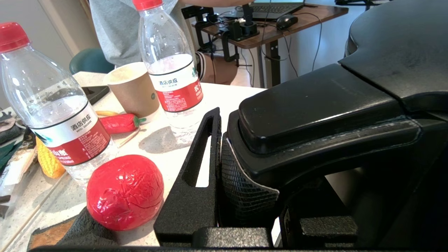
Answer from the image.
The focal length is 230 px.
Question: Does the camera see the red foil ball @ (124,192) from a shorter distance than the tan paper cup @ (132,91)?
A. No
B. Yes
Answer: B. Yes

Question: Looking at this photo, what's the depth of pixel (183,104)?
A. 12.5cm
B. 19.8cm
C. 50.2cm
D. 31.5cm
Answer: D. 31.5cm

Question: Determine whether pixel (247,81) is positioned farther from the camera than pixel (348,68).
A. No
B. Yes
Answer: B. Yes

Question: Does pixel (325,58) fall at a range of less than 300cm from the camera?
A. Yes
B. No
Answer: A. Yes

